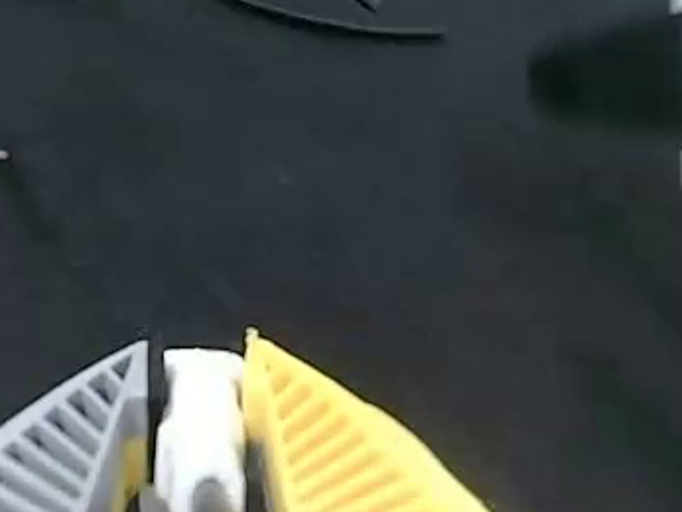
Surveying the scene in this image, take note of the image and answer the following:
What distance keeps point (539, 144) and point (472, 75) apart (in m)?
0.04

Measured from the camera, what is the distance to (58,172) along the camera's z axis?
0.26m

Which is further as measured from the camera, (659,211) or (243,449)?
(659,211)

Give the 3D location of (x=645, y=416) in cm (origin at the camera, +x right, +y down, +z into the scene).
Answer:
(9.1, 4.8, 29.2)

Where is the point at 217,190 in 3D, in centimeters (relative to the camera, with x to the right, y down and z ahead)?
(-3.8, -2.1, 27.8)

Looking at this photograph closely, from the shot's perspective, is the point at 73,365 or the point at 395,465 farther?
the point at 73,365

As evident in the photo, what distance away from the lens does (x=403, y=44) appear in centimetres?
35.5

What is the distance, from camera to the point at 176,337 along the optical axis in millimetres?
242

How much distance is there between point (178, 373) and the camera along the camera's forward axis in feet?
0.40

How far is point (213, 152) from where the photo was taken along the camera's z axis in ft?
0.94

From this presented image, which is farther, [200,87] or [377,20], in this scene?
[377,20]

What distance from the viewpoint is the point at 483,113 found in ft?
1.14

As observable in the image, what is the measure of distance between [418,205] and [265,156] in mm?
55

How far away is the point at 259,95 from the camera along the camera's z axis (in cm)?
30.9

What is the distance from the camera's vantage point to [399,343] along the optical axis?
0.27 meters

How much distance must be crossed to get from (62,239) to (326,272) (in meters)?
0.08

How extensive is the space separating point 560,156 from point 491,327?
3.68 inches
